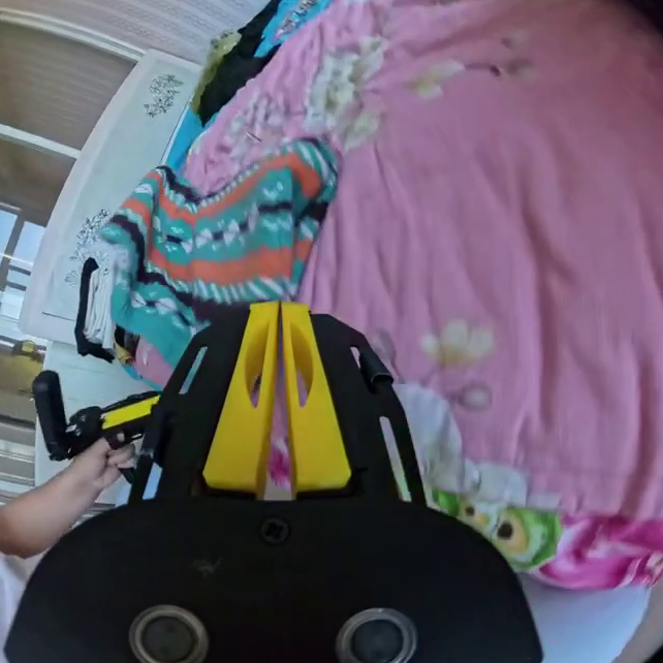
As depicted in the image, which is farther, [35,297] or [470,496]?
[35,297]

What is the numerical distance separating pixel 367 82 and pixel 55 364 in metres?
1.61

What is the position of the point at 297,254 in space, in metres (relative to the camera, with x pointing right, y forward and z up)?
(-0.030, 0.266, 0.072)

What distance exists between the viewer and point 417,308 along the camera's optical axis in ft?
0.60

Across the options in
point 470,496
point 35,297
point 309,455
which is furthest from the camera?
point 35,297

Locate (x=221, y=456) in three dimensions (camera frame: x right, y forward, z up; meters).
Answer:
(-0.025, 0.063, -0.031)

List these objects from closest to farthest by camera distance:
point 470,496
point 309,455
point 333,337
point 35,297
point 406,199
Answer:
point 309,455 < point 333,337 < point 470,496 < point 406,199 < point 35,297

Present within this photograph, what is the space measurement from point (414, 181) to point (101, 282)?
3.268ft

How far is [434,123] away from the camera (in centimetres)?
18.9

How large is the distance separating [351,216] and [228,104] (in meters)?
0.76

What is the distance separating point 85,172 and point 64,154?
222 millimetres

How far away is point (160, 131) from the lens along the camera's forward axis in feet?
3.79

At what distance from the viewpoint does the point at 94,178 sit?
96.1 cm

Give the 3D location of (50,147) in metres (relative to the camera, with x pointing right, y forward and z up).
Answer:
(-1.405, 0.812, 0.939)

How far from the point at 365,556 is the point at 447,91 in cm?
28.5

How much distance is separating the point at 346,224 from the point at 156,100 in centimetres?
178.6

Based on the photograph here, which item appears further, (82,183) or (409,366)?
(82,183)

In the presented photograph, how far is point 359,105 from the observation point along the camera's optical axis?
10.08 inches

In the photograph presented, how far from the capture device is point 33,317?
826 mm

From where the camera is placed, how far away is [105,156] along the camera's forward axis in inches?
38.77

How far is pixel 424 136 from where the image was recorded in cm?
19.3

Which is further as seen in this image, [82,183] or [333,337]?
[82,183]

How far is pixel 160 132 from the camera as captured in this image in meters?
1.16
